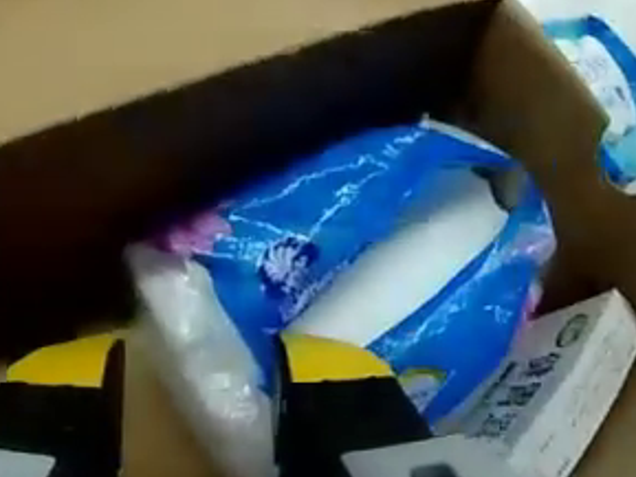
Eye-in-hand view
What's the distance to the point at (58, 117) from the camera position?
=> The point at (58, 117) is at a depth of 76 mm.
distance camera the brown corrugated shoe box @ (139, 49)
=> Along the camera's viewing axis, the brown corrugated shoe box @ (139, 49) is 98 mm out.
